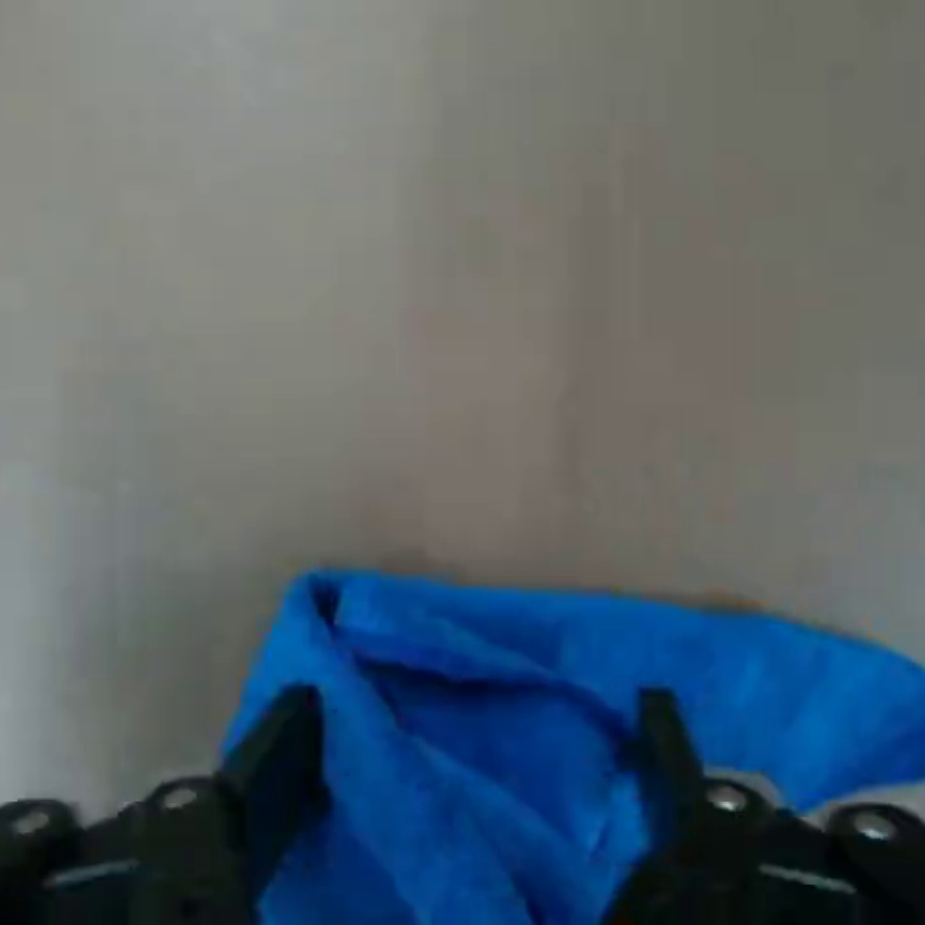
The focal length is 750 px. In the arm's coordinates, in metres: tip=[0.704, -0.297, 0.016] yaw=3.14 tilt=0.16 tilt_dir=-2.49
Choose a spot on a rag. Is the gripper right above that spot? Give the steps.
Rag: pixel (538, 742)
Spot straight below the gripper: (482, 715)
Offset right in the picture ≈ 0.012 m
Offset up in the picture ≈ -0.006 m
Picture right, in the arm's axes = (cos(yaw), sin(yaw)) = (cos(3.14), sin(3.14)) = (-1.000, 0.002)
Picture up, in the arm's axes = (-sin(yaw), cos(yaw)) = (-0.002, -1.000)
Move = offset right × picture right + offset up × picture up = 0.012 × (-1.000, 0.002) + (-0.006) × (-0.002, -1.000) = (-0.012, 0.006) m
New position = tip + move = (0.704, -0.297) + (-0.012, 0.006) = (0.692, -0.291) m
Length of the move = √((-0.012)² + 0.006²) = 0.013 m
Lined up (within 0.02 m)? 0.013 < 0.02, so yes
